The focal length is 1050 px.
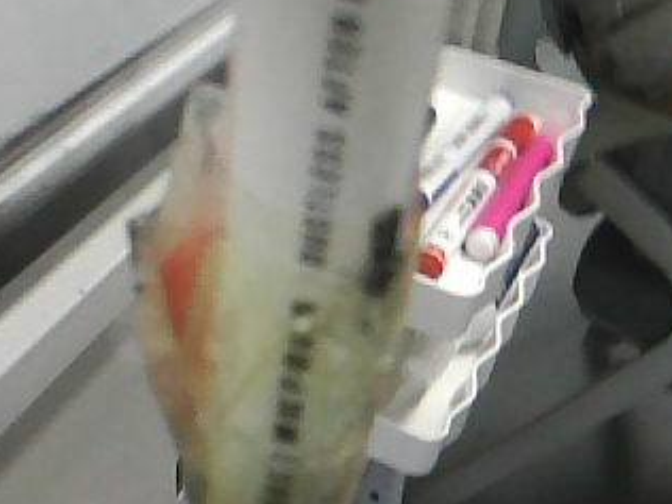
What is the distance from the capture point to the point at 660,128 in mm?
719

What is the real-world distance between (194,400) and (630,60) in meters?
0.628

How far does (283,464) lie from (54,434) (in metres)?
0.231

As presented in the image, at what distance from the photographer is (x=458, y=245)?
0.462 meters

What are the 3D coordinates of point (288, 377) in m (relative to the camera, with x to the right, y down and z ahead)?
(-0.004, 0.010, 0.082)

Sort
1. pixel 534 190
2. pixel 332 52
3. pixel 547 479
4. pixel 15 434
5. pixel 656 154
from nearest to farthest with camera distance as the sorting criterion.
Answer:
pixel 332 52 → pixel 15 434 → pixel 534 190 → pixel 656 154 → pixel 547 479

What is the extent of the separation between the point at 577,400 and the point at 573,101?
1.431 feet

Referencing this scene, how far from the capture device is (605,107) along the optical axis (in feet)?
2.428

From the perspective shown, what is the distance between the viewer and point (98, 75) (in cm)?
25.0

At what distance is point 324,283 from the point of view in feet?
0.254

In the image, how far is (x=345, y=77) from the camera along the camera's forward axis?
0.227 feet

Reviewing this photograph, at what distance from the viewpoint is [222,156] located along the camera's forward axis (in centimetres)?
7.9

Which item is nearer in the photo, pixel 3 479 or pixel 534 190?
pixel 3 479

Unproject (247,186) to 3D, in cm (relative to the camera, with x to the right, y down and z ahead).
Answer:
(-0.6, -0.5, 7.5)

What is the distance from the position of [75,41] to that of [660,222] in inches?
24.88

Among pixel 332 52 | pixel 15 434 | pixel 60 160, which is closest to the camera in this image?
pixel 332 52

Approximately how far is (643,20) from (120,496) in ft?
1.463

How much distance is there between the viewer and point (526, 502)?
1232 millimetres

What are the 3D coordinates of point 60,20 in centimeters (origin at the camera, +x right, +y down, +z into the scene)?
(-6.0, -5.1, 22.9)

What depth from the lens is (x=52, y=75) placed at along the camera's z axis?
23.2 centimetres

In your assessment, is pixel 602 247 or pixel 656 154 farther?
pixel 602 247

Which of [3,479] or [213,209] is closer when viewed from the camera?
[213,209]

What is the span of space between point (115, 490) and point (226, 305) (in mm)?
295
